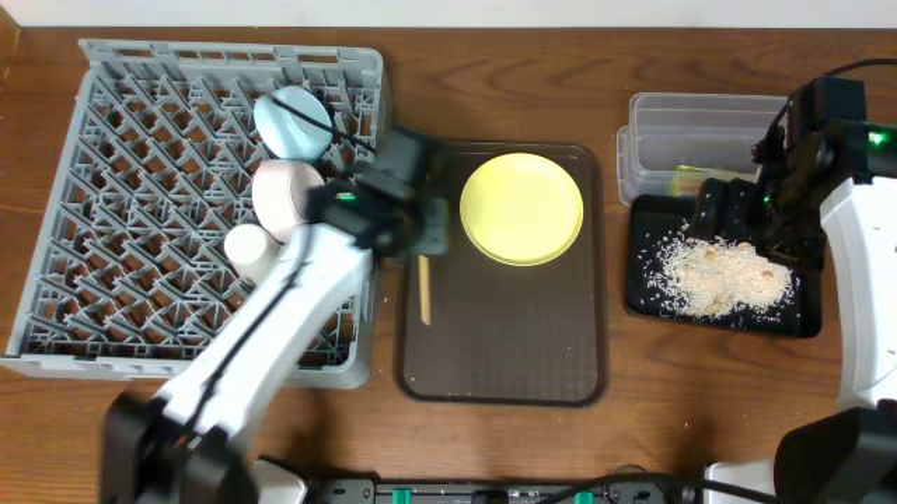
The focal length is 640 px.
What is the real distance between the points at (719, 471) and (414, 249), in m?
0.392
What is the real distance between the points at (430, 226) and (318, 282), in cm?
23.4
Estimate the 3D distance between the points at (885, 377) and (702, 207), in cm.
30.0
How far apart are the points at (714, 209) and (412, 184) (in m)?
0.329
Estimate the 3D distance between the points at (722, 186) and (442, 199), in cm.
30.4
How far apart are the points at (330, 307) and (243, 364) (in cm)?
9.4
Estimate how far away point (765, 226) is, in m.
0.631
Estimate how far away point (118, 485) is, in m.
0.429
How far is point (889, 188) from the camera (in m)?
0.472
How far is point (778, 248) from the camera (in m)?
0.657
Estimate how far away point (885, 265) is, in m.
0.449
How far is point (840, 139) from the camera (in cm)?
49.5
